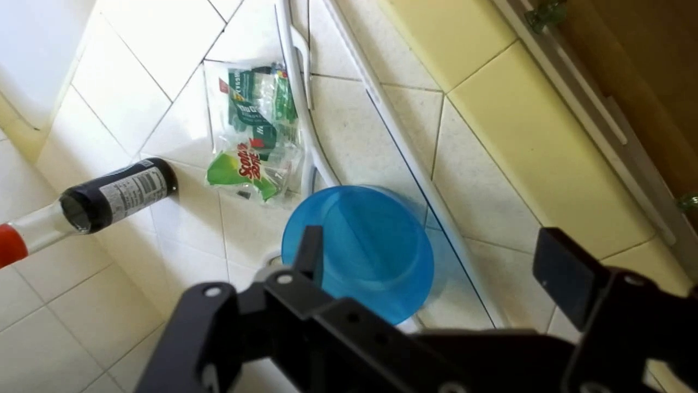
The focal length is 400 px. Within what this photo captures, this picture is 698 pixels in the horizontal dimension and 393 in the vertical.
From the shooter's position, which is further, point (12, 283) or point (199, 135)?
point (12, 283)

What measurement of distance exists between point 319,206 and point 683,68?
1.046 meters

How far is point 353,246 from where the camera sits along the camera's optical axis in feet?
1.148

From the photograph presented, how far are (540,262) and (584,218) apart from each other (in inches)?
5.33

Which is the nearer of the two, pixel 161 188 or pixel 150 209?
pixel 161 188

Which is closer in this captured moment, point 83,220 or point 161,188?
point 83,220

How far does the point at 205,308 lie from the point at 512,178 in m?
0.230

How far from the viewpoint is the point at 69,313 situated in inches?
19.73

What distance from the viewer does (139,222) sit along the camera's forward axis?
18.97 inches

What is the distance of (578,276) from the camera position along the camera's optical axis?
128 mm

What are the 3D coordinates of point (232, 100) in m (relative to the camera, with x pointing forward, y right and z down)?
(0.331, -0.099, -0.081)

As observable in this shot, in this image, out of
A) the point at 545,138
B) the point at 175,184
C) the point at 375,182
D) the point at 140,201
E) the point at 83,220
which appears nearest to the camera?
the point at 545,138

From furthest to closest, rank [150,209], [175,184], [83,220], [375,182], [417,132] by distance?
[150,209]
[175,184]
[83,220]
[375,182]
[417,132]

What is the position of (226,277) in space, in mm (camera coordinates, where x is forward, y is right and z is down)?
(450, -141, 90)

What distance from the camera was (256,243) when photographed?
0.406 meters

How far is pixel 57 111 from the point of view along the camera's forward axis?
468mm

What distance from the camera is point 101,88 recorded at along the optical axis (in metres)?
0.418

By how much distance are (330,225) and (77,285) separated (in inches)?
15.22

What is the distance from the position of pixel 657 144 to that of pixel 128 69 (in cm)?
116.3

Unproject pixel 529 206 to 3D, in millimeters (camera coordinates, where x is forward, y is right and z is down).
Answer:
(276, 122, 6)

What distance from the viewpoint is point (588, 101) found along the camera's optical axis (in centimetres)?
24.9

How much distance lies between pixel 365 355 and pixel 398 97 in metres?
0.233

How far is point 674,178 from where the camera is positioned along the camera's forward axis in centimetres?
101.9
